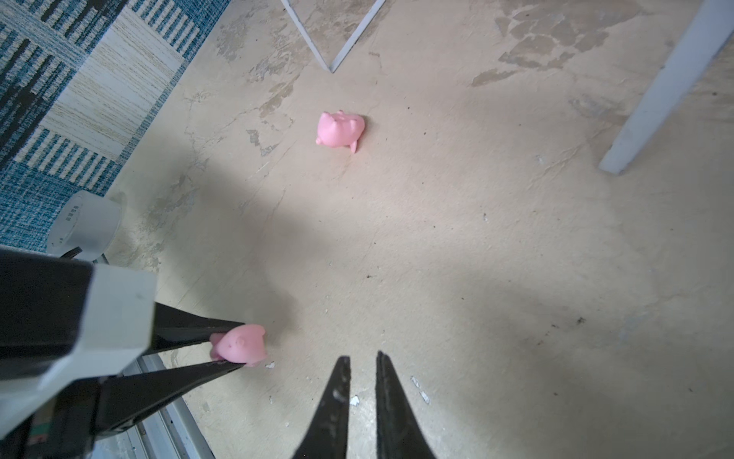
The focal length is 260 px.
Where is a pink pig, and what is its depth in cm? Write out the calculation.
Position in the image: (340, 129)
Endpoints: (318, 124), (361, 135)
Size in the image = sqrt((361 - 318)^2 + (135 - 124)^2) = 44 px
Physical size ≈ 4.0 cm
Distance = focal length * physical size / size in the image = 260 * 4.0 / 44 = 23.6 cm
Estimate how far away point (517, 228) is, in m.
0.174
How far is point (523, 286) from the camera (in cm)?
16.2
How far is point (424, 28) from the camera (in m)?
0.270
